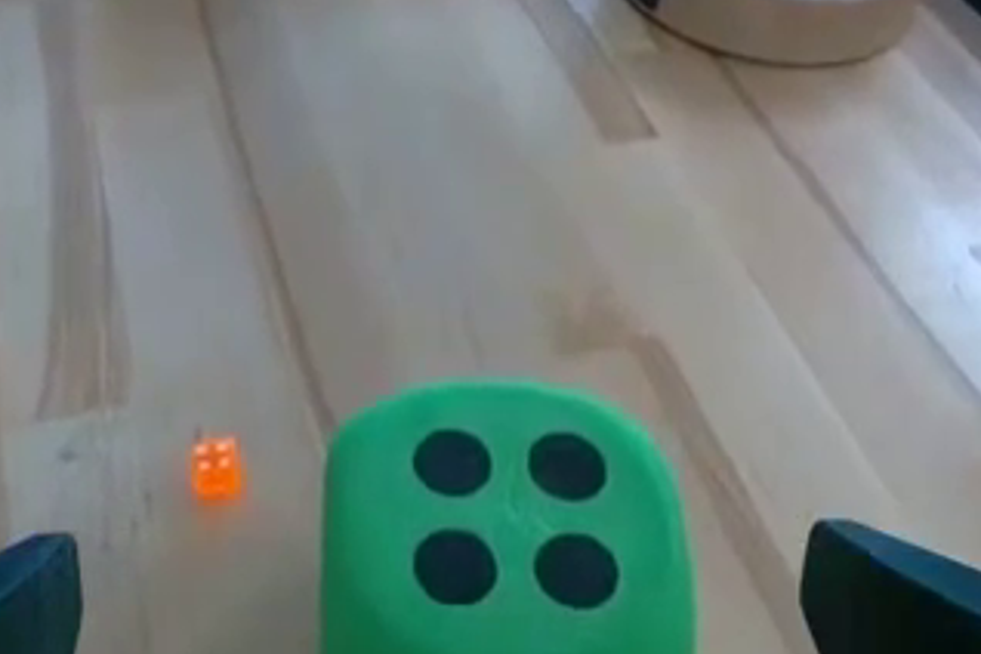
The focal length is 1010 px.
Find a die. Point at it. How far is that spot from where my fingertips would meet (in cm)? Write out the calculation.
Where the fingertips would meet: pixel (469, 586), depth ~ 10.9 cm
Die: pixel (504, 621), depth ~ 19.9 cm
Ahead = object depth - fingertip depth = 19.9 - 10.9 = 9.0 cm
Right of the fingertips ~ 1.6 cm
Down from the fingertips ~ 2.2 cm
Straight-line distance = sqrt(ahead**2 + right**2 + down**2) = sqrt(9.0**2 + 1.6**2 + 2.2**2) = 9.4 cm
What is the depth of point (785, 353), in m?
0.343
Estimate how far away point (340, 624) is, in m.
0.205
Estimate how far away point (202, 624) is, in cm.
28.1
